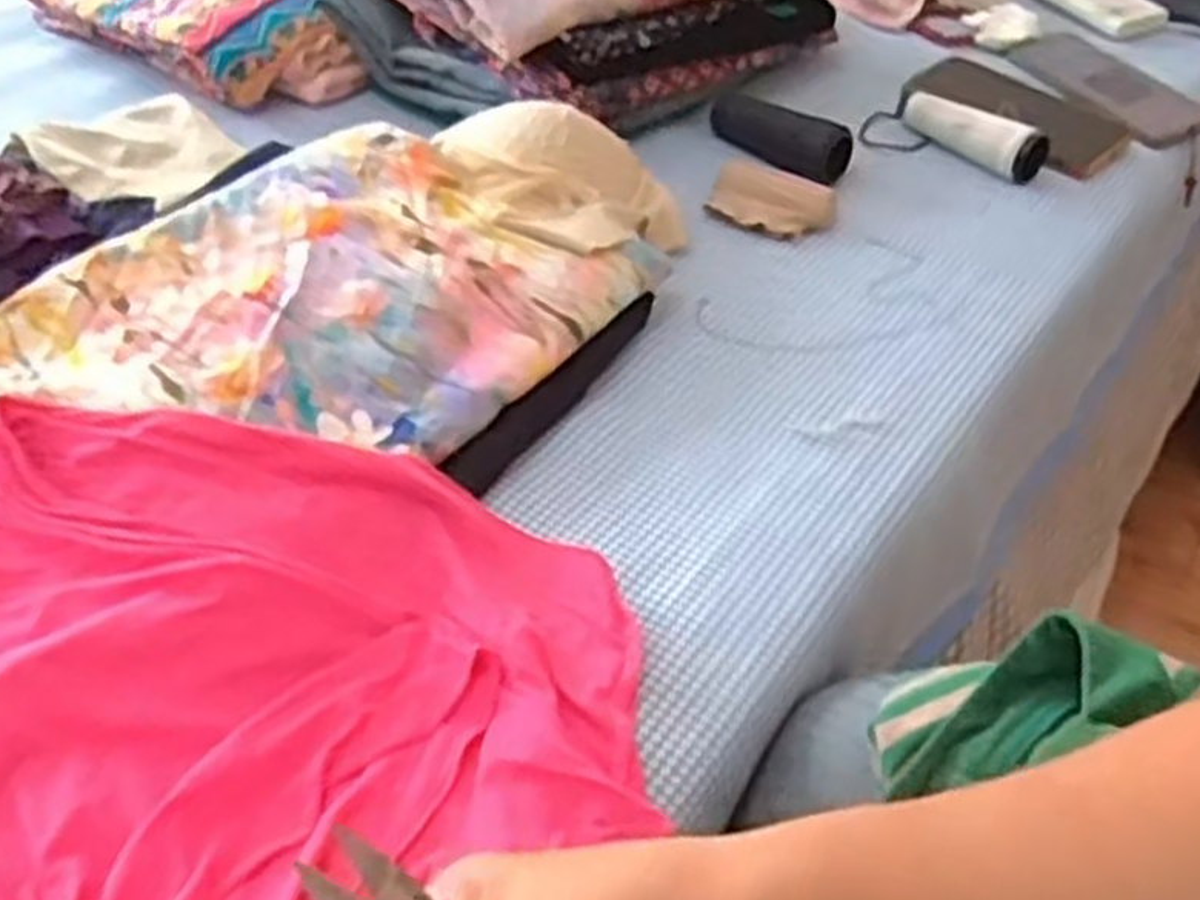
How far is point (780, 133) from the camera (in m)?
0.82
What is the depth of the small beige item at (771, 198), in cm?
77.7
